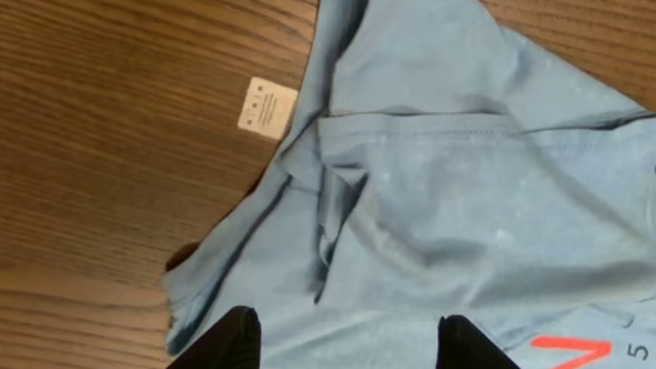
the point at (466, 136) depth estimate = 26 cm
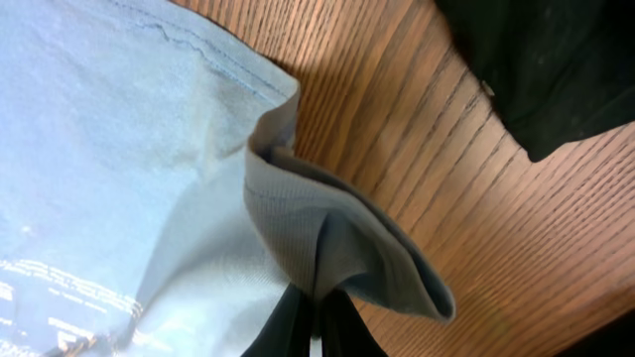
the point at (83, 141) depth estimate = 20 cm
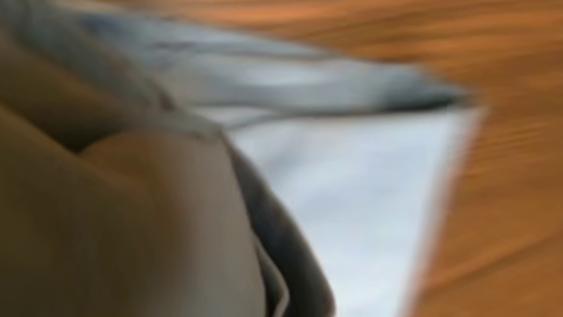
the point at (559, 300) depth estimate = 34 cm
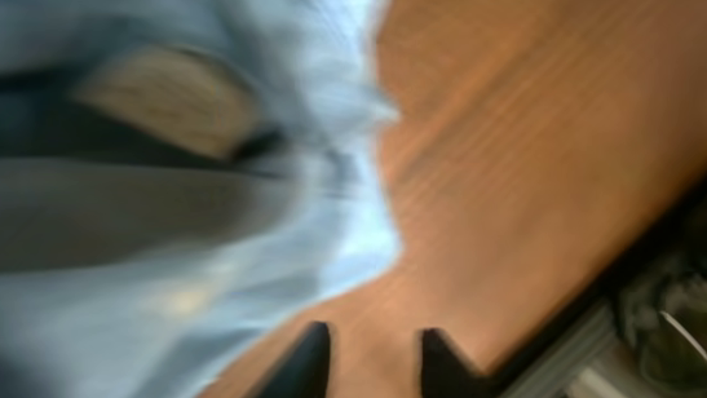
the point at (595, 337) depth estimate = 30 cm
